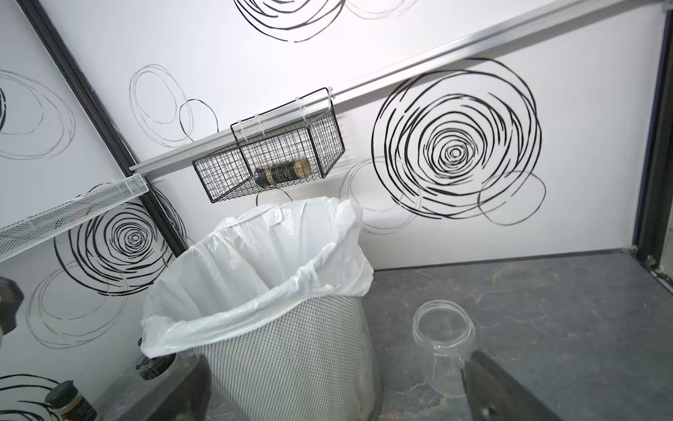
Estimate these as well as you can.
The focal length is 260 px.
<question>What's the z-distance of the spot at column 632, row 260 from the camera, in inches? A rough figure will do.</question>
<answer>19 in</answer>
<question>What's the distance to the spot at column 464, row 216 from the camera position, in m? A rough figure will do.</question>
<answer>0.60 m</answer>
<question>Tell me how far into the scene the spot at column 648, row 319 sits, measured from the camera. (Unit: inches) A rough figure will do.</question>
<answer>15 in</answer>
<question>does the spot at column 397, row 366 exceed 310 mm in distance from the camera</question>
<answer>yes</answer>
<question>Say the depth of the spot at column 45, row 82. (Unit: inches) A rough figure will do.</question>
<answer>26 in</answer>
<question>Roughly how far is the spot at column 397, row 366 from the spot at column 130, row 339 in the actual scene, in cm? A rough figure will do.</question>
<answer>76 cm</answer>
